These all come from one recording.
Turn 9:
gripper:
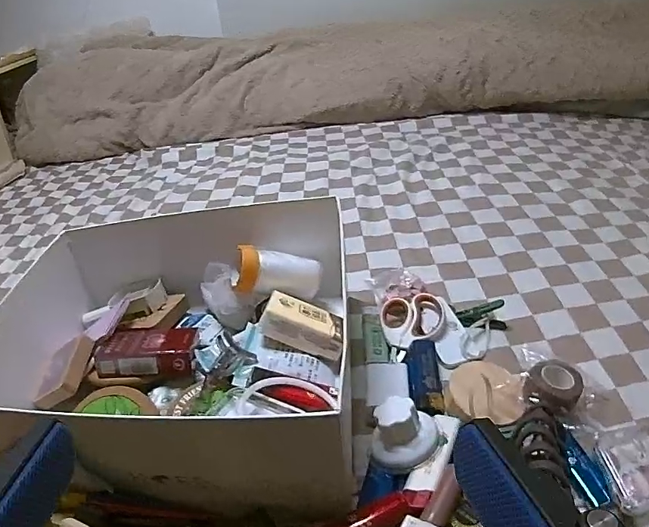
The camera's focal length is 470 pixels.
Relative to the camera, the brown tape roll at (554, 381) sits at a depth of 31.7cm.
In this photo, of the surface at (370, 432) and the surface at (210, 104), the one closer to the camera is the surface at (370, 432).
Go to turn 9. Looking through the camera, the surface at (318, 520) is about 27.1cm away.
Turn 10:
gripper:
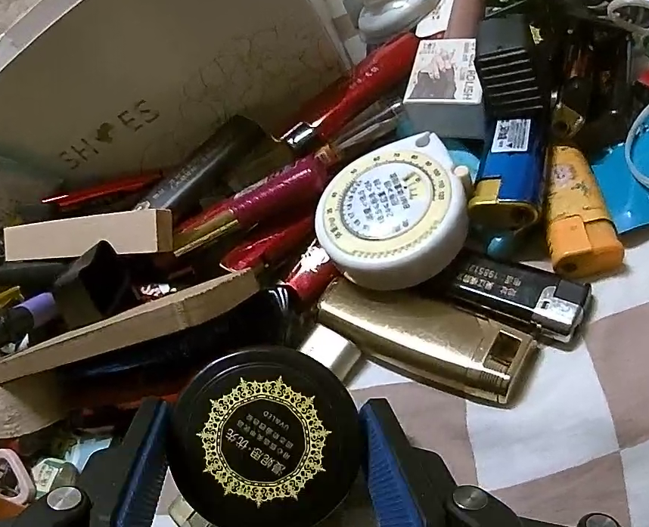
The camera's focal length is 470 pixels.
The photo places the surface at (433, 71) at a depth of 16.9cm.
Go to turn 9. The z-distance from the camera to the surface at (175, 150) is 99.8cm.
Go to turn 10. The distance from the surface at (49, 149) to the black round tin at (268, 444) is 20.0cm.
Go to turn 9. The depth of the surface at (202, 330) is 45.0cm.
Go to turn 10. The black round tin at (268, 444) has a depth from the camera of 10.4cm.
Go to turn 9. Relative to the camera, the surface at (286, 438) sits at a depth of 23.3cm.
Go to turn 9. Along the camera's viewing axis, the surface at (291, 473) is 25.0cm out.
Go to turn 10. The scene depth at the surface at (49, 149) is 21.2cm.
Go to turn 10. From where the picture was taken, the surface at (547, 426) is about 10.9cm away.
